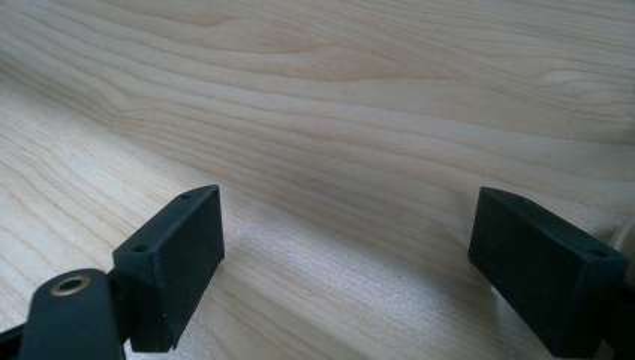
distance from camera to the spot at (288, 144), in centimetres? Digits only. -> 13.1
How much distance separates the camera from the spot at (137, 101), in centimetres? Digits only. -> 14.5
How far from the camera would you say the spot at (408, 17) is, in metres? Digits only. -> 0.170
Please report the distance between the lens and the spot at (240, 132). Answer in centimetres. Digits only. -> 13.4
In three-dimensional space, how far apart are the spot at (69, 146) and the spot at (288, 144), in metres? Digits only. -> 0.091
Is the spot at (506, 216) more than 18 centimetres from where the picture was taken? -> no
